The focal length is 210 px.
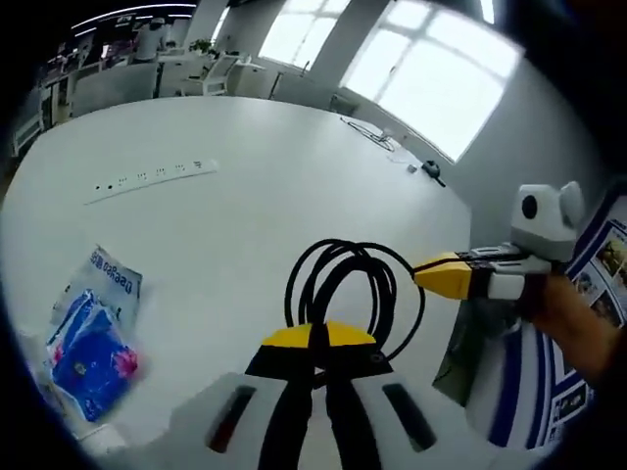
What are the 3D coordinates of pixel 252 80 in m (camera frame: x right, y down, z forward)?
(-1.031, -2.345, 2.425)

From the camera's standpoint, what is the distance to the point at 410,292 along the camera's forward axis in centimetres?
37.4

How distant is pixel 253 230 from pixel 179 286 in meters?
0.146

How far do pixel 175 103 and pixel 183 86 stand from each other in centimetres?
174.0

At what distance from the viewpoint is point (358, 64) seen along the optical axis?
6.425 ft

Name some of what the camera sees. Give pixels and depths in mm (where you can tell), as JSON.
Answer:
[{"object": "long white power strip", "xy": [152, 179], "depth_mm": 280}, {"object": "thin dark cable", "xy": [377, 137]}, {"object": "coiled black cable", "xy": [343, 289]}]

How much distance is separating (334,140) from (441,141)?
63.93 inches

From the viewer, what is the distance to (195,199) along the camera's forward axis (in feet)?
0.990

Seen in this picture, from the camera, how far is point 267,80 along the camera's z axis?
264.7 centimetres

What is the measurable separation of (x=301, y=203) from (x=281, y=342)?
0.343 m

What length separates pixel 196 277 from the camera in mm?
223

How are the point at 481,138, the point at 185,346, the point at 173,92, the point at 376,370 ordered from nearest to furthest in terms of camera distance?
1. the point at 376,370
2. the point at 185,346
3. the point at 481,138
4. the point at 173,92

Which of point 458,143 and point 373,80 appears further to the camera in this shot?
point 373,80

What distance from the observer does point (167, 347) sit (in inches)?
5.95

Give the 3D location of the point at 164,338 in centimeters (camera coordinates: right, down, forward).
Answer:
(-16.9, 11.5, 15.5)

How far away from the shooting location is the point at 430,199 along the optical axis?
34.44 inches

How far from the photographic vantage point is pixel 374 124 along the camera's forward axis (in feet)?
6.876

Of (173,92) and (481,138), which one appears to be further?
(173,92)
